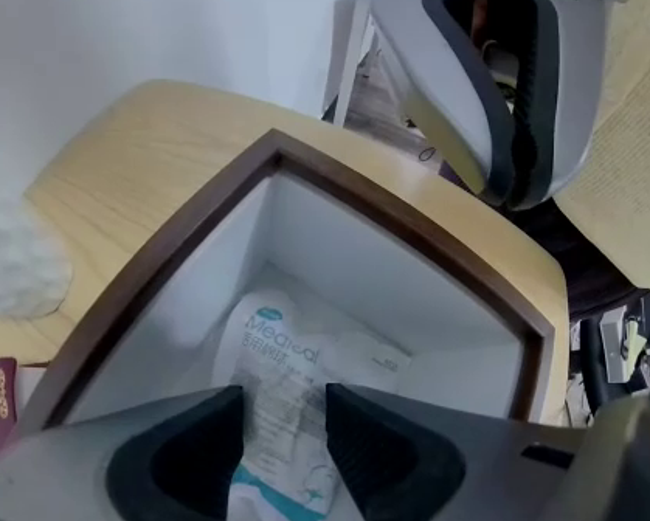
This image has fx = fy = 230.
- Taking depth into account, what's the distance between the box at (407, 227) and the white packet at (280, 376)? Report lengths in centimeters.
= 8
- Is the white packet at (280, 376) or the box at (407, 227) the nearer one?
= box
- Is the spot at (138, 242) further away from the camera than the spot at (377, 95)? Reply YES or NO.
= NO
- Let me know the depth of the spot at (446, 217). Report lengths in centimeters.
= 21
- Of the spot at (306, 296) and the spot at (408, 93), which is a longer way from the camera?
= spot at (306, 296)
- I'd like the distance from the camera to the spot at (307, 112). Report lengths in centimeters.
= 98
